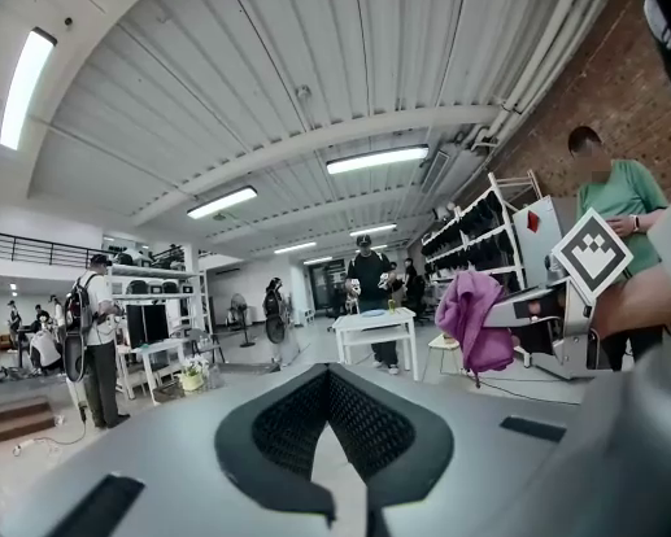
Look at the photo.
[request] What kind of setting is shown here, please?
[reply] It is a large indoor workspace with tables, shelves and several people.
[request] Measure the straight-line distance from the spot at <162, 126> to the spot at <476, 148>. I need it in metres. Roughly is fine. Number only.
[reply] 3.8
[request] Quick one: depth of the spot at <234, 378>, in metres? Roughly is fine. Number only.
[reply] 1.1
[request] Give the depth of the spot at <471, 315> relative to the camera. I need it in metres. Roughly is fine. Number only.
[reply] 0.2
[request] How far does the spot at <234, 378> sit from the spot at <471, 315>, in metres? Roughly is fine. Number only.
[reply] 1.3
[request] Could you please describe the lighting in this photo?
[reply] Bright overhead strip lights
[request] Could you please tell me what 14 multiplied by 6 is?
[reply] 14 multiplied by 6 is 84.
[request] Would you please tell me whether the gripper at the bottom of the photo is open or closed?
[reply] Its tips are slightly open
